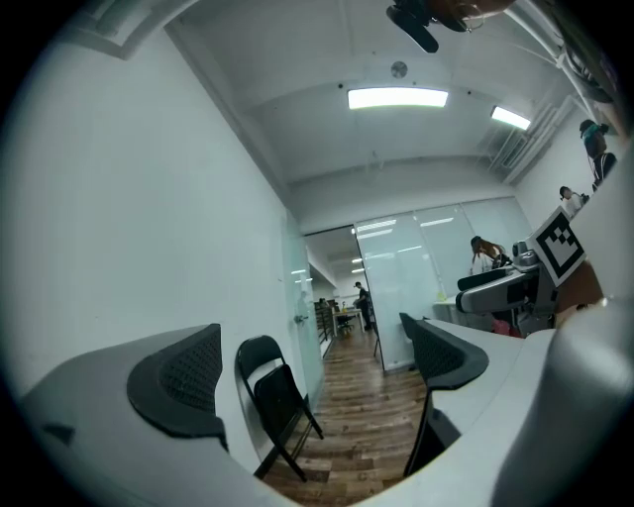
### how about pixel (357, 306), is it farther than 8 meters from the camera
no

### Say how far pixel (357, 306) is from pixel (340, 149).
Roughly 4.54 meters in a straight line.

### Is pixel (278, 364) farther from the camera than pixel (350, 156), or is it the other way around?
Pixel (350, 156) sits farther back.

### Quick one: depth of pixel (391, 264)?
It's about 2.24 meters away.

